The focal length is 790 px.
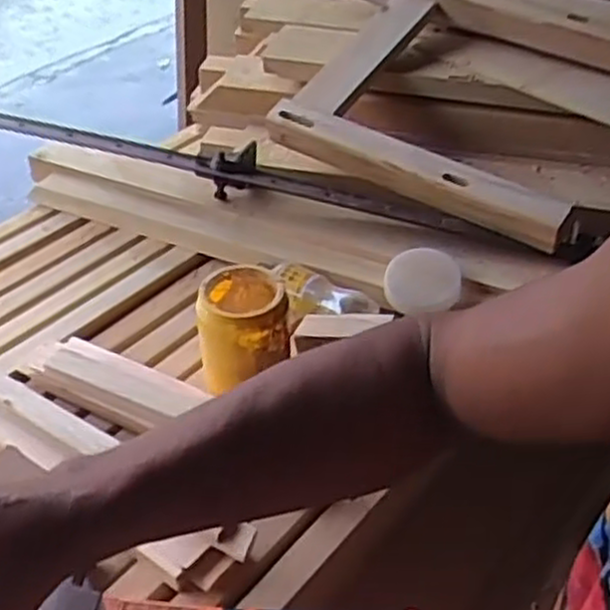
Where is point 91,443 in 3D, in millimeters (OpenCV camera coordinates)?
(-209, 135, 766)

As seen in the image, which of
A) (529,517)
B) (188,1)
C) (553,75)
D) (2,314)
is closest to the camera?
(529,517)

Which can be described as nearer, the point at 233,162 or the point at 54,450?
the point at 54,450

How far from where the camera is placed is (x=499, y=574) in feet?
2.81

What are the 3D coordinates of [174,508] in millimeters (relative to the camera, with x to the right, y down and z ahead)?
(-66, 103, 398)

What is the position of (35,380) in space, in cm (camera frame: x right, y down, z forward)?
(-29.8, 8.4, 86.9)

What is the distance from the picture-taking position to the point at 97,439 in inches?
30.20

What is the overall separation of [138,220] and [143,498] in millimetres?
734

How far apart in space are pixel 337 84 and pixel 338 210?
25.1 cm

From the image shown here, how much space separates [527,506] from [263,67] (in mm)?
766

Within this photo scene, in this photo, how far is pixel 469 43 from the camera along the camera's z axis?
119.1 centimetres

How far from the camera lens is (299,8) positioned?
131.4cm

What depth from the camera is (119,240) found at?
42.10 inches

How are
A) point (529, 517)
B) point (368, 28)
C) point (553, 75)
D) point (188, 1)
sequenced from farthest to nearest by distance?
point (188, 1)
point (368, 28)
point (553, 75)
point (529, 517)

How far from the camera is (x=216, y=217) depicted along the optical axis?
3.439 feet

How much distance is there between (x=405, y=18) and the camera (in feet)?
3.88

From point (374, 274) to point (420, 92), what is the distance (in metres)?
0.34

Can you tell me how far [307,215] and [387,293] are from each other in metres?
0.17

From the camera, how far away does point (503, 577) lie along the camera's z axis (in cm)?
85.5

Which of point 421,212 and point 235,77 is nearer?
point 421,212

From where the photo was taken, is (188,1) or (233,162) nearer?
(233,162)

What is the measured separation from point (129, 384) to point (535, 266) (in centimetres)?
48.9

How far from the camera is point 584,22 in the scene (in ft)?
3.65
